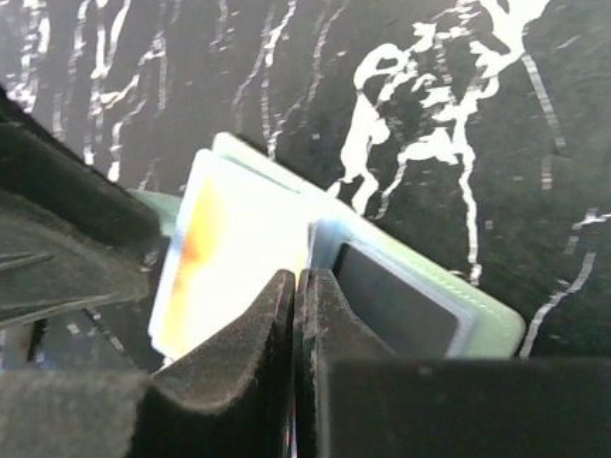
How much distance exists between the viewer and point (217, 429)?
44 mm

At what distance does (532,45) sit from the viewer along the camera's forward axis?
0.162m

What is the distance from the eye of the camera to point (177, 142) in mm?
287

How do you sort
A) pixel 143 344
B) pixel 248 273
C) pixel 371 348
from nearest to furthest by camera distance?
pixel 371 348 < pixel 248 273 < pixel 143 344

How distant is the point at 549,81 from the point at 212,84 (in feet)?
0.526

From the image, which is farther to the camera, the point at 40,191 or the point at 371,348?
the point at 40,191

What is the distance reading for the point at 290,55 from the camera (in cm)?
23.0

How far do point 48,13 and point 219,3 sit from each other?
7.62 inches

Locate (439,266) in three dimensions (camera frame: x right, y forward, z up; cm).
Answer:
(4.5, 18.6, -1.3)

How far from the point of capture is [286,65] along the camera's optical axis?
0.232 meters

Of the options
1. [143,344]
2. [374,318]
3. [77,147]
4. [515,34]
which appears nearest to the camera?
[515,34]

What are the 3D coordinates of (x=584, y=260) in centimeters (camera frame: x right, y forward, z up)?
(7.9, 15.4, -0.9)

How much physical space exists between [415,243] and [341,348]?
109 millimetres

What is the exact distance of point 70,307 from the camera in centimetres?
20.9

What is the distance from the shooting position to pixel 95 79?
345mm

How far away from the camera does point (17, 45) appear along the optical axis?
0.429m

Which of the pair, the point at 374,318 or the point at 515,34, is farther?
the point at 374,318

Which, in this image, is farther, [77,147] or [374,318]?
[77,147]

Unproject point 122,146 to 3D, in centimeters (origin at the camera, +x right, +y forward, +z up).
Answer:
(-10.6, 32.5, 4.8)

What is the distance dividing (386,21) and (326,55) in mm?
30

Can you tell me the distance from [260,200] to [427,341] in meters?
0.086

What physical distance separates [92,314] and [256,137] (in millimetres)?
189

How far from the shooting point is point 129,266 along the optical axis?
20.6 centimetres
